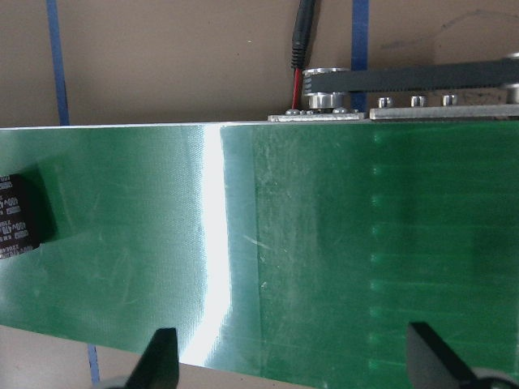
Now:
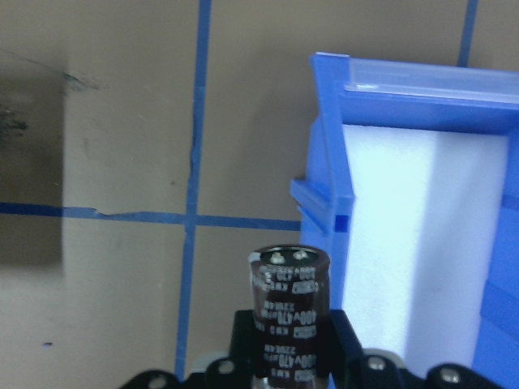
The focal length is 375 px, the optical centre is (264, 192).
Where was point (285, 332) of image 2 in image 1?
moved
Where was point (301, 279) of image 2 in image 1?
moved
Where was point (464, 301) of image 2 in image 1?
out of view
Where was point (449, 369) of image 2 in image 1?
on the gripper
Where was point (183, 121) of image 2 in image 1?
out of view
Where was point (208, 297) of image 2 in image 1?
out of view
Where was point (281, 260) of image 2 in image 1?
moved
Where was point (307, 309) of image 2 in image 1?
moved
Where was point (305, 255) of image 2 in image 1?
moved
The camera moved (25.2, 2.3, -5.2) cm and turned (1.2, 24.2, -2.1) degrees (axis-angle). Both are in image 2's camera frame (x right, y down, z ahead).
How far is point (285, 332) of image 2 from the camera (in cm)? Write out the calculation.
Match in image 1: it moved, so can't triangulate
Estimated depth ≈ 13.0 cm
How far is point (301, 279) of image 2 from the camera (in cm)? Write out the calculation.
Match in image 1: it moved, so can't triangulate
Estimated depth ≈ 13.1 cm
